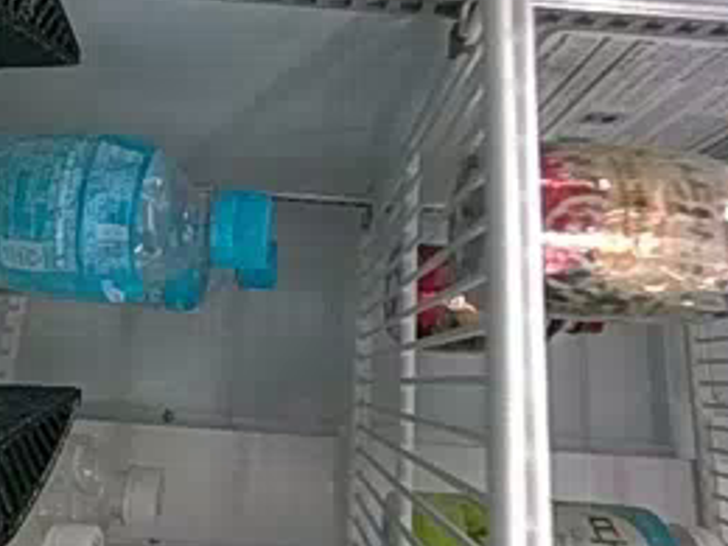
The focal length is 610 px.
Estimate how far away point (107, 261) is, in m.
0.22
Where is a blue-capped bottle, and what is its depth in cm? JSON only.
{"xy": [23, 219], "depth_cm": 21.2}
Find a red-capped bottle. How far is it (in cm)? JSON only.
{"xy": [662, 228], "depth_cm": 19.9}
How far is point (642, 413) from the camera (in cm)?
51.3
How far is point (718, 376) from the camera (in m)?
0.48
